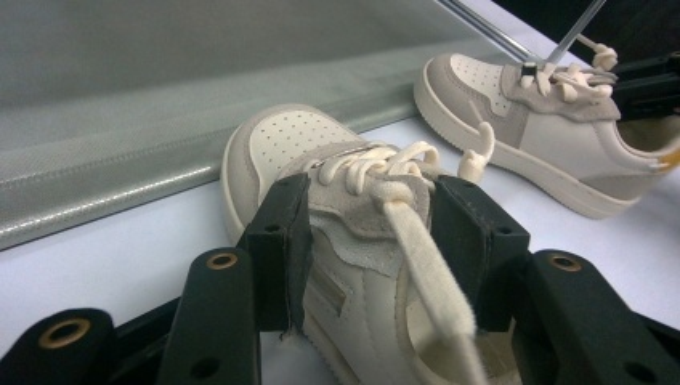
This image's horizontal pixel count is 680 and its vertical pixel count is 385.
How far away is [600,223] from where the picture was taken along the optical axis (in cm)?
23.0

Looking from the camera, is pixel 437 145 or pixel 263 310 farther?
pixel 437 145

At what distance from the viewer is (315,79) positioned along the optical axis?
24.5 centimetres

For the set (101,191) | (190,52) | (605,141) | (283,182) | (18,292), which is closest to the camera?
(283,182)

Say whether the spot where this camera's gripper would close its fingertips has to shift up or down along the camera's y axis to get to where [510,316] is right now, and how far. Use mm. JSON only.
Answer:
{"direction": "down", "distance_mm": 20}

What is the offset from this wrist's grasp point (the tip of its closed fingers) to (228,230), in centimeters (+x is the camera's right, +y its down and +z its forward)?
(-5.7, 0.8, 3.4)

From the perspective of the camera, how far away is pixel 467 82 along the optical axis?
0.724 feet

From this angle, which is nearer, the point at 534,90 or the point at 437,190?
the point at 437,190

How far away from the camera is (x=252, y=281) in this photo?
64 millimetres

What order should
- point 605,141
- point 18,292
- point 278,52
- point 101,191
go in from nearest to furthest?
point 18,292 < point 101,191 < point 605,141 < point 278,52

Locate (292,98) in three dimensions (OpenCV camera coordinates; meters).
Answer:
(-0.031, -0.061, 0.224)

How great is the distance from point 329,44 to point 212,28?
89mm

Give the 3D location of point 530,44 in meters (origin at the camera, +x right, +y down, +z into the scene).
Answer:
(0.221, -0.173, 0.403)

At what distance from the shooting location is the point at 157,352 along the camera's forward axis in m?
0.062

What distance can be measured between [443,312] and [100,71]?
22.5cm

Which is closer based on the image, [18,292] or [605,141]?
[18,292]

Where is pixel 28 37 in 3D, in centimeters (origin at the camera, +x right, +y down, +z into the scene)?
(-17.7, -8.8, 19.7)

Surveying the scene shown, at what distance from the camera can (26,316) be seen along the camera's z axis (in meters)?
0.117

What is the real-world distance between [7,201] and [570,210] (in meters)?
0.300

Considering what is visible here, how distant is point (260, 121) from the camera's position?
15.4 cm

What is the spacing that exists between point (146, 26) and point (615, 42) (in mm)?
1257

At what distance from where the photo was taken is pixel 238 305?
5.7 centimetres

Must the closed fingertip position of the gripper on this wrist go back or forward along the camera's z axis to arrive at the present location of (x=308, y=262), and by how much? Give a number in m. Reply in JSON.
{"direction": "back", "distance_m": 0.021}

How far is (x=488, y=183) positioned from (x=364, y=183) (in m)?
0.162

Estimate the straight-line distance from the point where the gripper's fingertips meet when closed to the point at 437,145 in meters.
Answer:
0.143

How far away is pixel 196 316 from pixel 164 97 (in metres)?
0.175

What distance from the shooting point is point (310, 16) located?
0.992 feet
